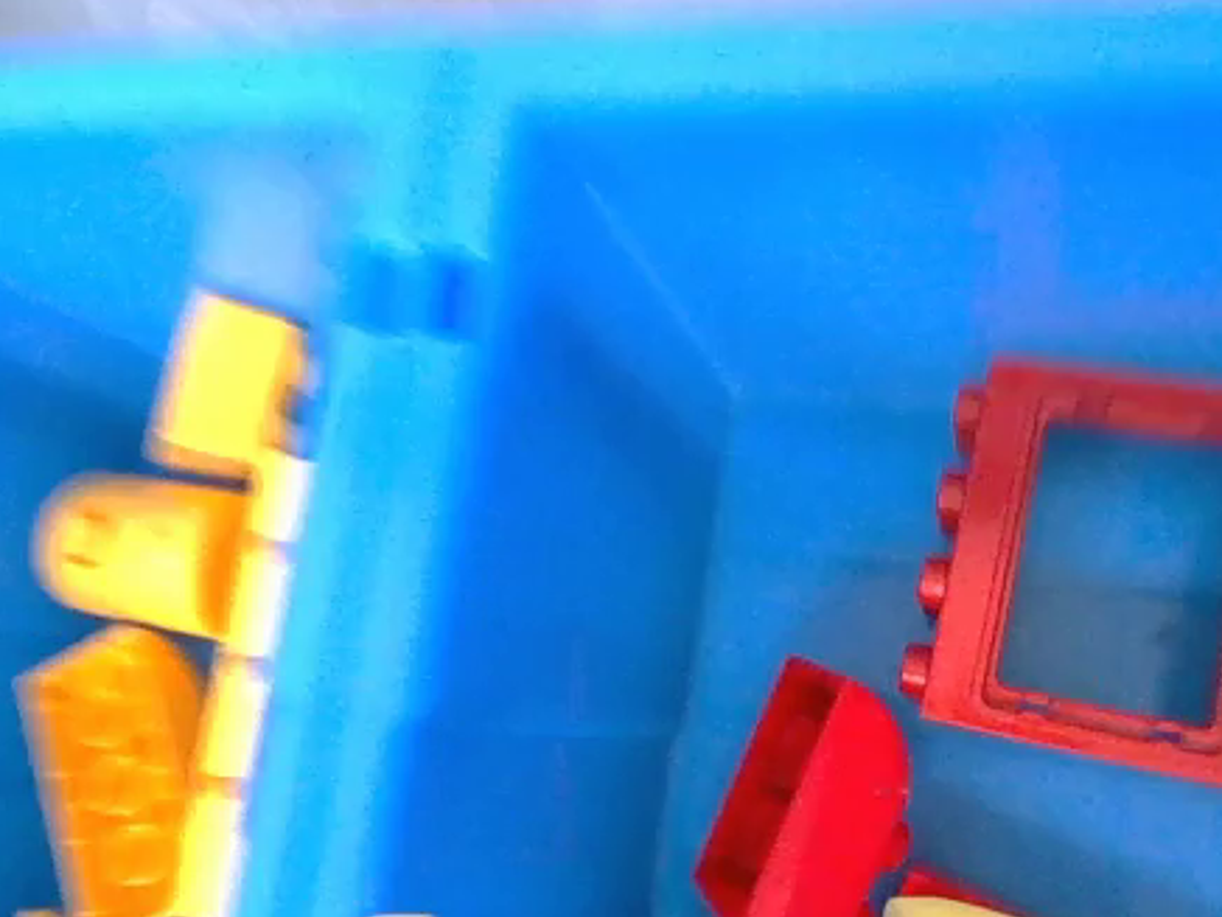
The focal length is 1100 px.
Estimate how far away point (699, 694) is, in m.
0.224
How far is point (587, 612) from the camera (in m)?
0.172
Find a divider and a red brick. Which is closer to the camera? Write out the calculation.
Divider: pixel (379, 626), depth ≈ 12.7 cm
Red brick: pixel (808, 809), depth ≈ 18.1 cm
Depths: 12.7 < 18.1
Closer: divider
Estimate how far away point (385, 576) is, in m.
0.128
